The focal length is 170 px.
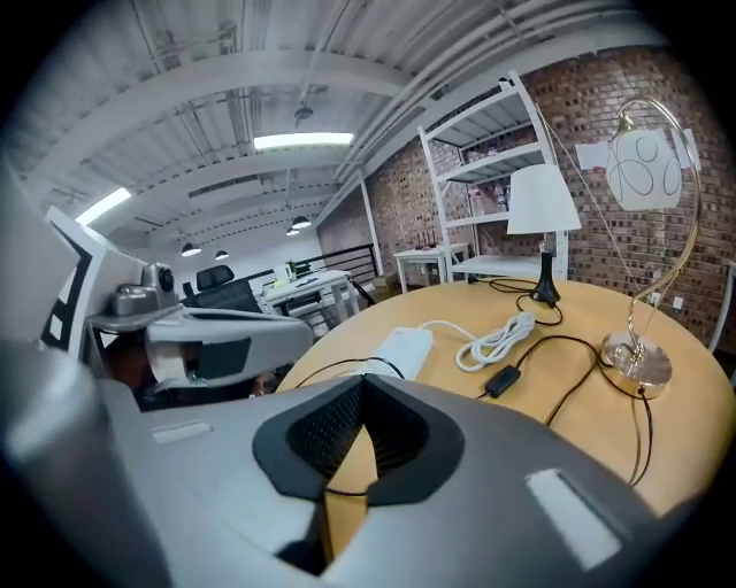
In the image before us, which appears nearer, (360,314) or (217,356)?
(217,356)

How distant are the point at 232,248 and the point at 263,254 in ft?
2.952

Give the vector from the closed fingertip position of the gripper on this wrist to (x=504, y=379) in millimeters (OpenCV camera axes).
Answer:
(208, 76, 93)

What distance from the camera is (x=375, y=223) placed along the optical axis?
3.524 m

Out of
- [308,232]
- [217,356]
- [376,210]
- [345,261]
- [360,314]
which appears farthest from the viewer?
[308,232]

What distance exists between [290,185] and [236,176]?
4.867ft

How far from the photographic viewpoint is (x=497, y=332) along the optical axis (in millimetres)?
299

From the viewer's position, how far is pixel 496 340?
287mm

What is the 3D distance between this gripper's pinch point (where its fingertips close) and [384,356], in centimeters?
22.5

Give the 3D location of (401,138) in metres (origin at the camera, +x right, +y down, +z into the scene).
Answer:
(0.537, -2.368, 2.139)

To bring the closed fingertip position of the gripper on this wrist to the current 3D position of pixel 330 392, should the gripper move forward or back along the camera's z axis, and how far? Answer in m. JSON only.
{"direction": "back", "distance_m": 0.022}

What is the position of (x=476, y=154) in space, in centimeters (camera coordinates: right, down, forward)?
(120.1, -150.6, 141.9)

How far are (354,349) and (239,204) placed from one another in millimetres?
4652

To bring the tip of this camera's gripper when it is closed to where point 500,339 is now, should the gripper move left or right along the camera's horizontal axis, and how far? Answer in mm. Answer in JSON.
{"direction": "right", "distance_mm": 268}

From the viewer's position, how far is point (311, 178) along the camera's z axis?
343.1 centimetres

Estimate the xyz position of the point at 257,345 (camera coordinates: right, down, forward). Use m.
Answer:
(-0.064, 0.031, 0.089)

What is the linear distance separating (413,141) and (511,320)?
9.374ft

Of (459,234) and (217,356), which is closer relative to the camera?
(217,356)

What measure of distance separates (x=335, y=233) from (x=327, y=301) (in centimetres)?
249.7

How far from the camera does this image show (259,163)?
2178mm

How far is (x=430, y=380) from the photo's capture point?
0.866ft

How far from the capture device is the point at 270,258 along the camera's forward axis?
4546 mm

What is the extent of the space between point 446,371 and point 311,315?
10.142 feet

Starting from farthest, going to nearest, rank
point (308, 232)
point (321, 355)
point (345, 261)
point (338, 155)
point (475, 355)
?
1. point (308, 232)
2. point (345, 261)
3. point (338, 155)
4. point (321, 355)
5. point (475, 355)

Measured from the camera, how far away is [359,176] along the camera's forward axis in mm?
3212

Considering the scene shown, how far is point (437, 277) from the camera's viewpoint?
2.544m

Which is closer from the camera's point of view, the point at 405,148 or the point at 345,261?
the point at 405,148
